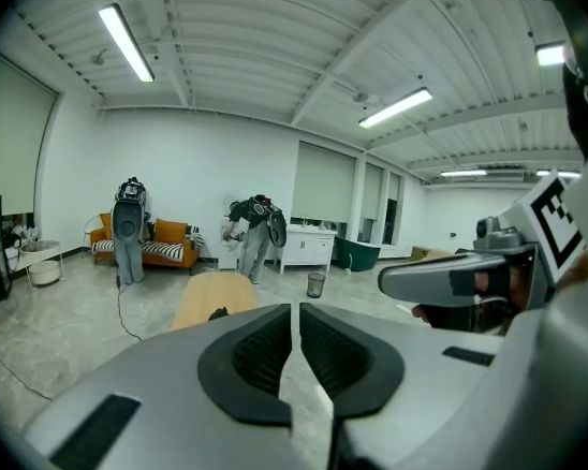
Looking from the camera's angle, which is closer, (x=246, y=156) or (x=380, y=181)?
(x=246, y=156)

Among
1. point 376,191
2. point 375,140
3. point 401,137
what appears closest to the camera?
point 401,137

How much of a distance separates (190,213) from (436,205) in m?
6.465

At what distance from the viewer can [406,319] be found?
4.860ft

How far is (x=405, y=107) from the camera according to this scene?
1.341 meters

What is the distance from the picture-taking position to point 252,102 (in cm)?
210.8

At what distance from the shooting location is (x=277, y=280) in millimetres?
2277

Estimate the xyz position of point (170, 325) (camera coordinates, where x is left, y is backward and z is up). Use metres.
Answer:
(1.013, -1.044, -0.749)

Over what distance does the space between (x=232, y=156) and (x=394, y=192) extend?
4.225m

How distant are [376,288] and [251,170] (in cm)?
276.6

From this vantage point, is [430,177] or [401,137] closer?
[401,137]

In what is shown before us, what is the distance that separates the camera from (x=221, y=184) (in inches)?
94.76

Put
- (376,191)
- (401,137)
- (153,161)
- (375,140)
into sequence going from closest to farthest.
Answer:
(153,161), (401,137), (375,140), (376,191)

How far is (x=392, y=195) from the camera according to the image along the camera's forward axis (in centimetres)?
405.2

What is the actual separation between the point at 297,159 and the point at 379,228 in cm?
268.2

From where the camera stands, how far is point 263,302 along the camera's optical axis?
1.692 m

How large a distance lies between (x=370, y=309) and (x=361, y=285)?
66.4 cm

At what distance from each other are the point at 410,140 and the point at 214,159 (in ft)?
11.945

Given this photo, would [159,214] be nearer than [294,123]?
Yes

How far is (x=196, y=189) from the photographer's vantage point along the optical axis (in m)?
2.285

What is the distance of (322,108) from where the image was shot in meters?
2.141

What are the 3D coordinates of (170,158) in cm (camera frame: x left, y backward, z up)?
(195.9, -203.7, 119.3)

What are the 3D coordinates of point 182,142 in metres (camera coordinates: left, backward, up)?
(1.777, -2.062, 1.464)
